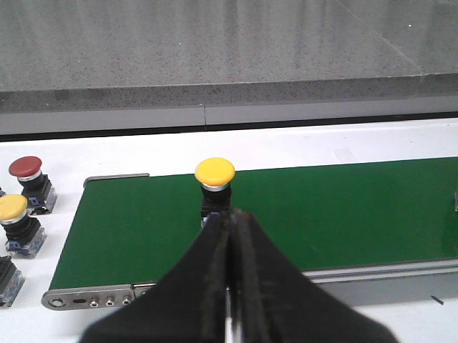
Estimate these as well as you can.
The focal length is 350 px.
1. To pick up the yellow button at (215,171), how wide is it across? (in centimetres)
3.8 centimetres, roughly.
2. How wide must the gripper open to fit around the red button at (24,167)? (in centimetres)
3.6 centimetres or so.
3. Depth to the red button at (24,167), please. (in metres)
It's 0.443 metres away.
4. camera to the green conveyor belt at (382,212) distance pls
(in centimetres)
It's about 38.5 centimetres away.
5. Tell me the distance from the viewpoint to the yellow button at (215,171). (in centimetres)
I'd say 34.8 centimetres.
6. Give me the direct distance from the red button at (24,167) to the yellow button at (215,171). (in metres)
That's roughly 0.261 metres.
